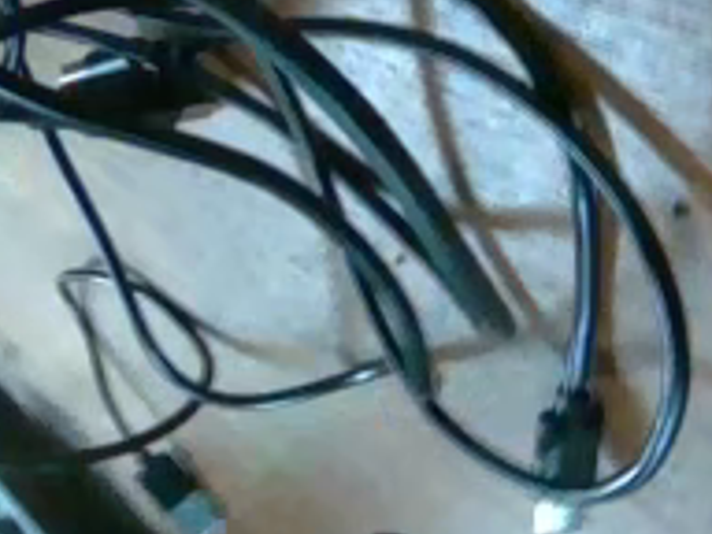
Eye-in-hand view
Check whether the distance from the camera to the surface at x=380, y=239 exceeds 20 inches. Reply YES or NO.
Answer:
NO
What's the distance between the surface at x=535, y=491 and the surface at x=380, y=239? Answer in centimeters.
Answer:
5.4 centimeters
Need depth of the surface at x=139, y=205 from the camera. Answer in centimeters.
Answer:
32.3 centimeters
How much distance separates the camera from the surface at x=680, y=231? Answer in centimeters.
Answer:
18.3 centimeters
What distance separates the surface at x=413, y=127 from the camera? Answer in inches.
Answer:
8.5 inches
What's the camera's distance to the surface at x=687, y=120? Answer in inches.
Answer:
6.8 inches
